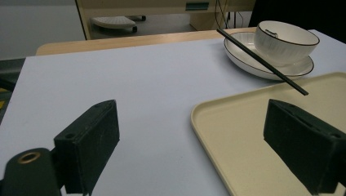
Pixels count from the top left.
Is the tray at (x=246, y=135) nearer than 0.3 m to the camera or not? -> Yes.
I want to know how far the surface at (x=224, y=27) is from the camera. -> Approximately 1.660 m.
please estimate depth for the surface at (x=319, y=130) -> Approximately 0.065 m.
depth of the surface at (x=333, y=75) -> Approximately 0.365 m.
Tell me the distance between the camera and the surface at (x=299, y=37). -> Approximately 0.370 m.
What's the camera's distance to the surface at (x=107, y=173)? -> Approximately 0.188 m.
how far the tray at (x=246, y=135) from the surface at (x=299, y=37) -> Approximately 0.276 m.
